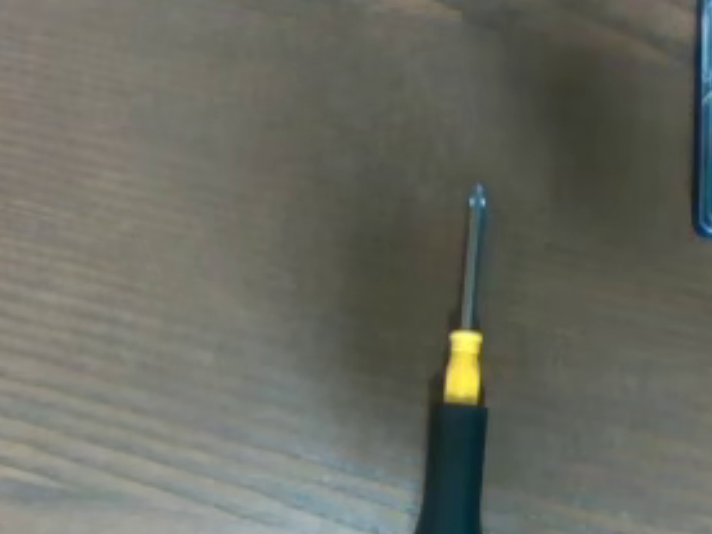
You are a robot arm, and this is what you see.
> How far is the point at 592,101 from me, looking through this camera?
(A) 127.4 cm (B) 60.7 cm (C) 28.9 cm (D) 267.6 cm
C
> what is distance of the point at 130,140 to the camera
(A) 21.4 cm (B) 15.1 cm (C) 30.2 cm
C
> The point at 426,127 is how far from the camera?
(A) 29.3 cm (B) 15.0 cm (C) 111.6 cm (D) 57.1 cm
A
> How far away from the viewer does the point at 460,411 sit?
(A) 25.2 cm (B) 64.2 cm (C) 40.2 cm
A
